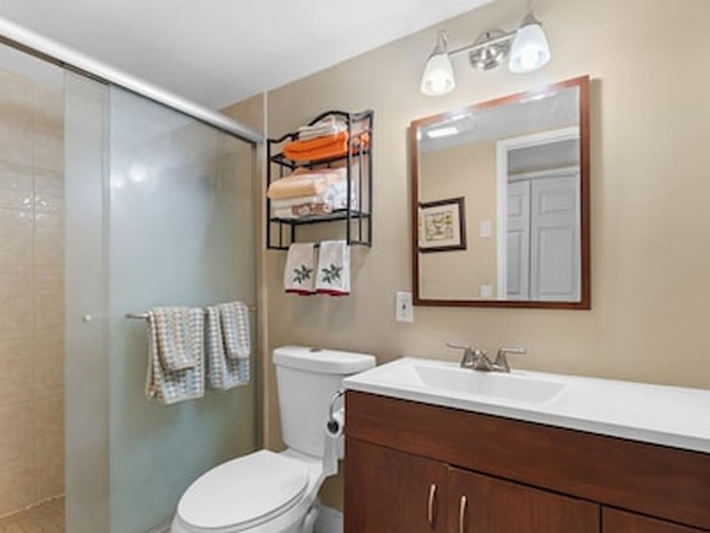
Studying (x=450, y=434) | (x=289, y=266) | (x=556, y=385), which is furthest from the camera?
(x=289, y=266)

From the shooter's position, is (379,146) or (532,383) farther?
(379,146)

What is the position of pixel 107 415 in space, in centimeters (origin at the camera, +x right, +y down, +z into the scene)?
(-94, 56, 143)

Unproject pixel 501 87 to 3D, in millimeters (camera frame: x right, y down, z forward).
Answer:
(508, -629, 1585)

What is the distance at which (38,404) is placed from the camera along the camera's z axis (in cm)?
190

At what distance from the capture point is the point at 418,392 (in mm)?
1139

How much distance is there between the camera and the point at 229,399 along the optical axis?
195cm

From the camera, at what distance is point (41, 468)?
188cm

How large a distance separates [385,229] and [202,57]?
113 centimetres

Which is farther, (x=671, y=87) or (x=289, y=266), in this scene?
(x=289, y=266)

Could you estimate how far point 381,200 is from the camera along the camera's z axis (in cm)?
180

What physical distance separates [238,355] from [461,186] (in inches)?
46.0

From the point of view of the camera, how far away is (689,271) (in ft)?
4.26

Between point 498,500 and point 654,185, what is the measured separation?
1.02 metres

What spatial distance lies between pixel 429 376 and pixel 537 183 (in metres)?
0.76

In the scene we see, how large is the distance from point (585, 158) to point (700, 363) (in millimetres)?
685

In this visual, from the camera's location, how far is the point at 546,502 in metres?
0.98

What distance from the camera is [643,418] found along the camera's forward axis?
0.97m

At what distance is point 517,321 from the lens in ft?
4.98

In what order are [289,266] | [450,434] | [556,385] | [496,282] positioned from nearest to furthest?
[450,434] → [556,385] → [496,282] → [289,266]

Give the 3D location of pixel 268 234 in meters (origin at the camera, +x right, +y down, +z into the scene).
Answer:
(-0.46, -0.15, 2.08)

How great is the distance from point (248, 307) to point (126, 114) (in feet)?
3.29
